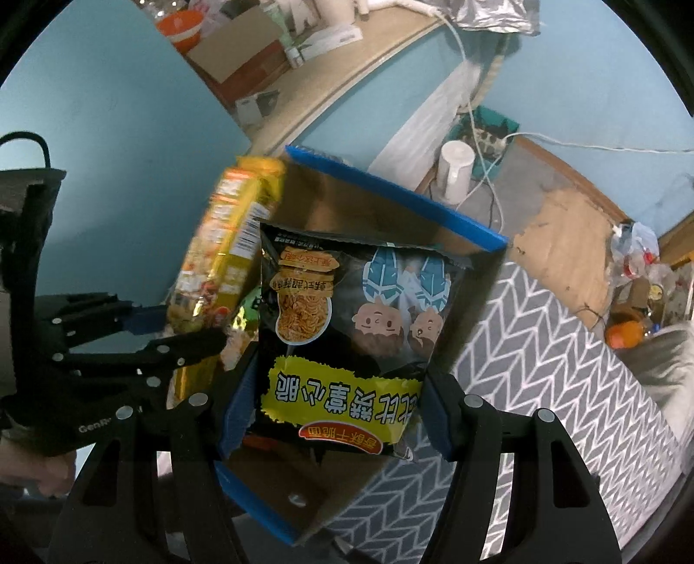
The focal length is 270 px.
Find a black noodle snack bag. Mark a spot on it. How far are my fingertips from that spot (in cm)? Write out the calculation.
Where the fingertips would meet: at (338, 355), depth ≈ 12.9 cm
Black noodle snack bag: at (352, 316), depth ≈ 9.0 cm
Ahead = object depth − fingertip depth = 9.0 − 12.9 = -3.9 cm
Right of the fingertips ≈ 0.5 cm
Down from the fingertips ≈ -2.5 cm
Distance = √(ahead² + right² + down²) = √((-3.9)² + 0.5² + (-2.5)²) = 4.7 cm
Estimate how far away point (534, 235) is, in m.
0.867
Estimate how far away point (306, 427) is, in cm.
8.9
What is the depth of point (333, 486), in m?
0.236
